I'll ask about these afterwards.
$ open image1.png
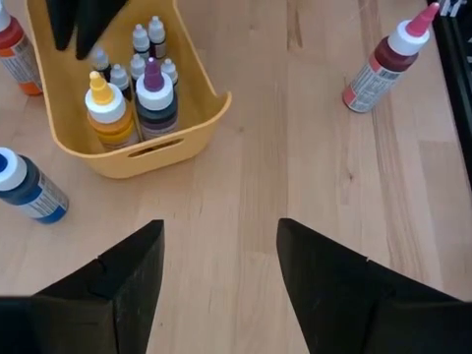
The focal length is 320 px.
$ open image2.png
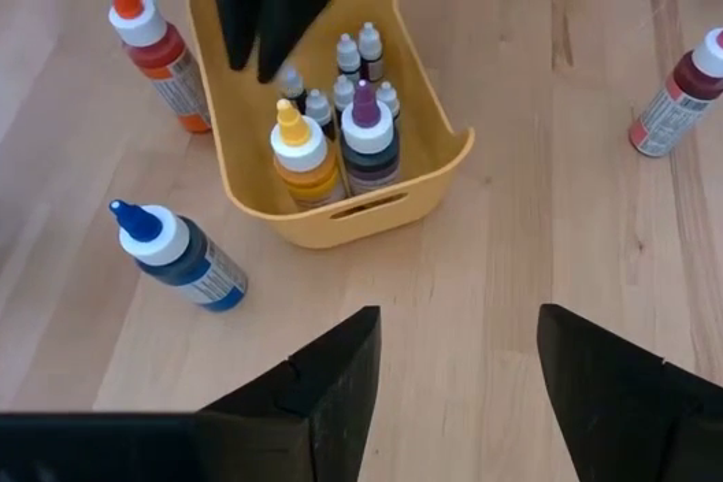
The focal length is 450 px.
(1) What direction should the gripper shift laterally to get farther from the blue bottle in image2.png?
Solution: right
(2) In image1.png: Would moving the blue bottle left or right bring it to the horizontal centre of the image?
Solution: right
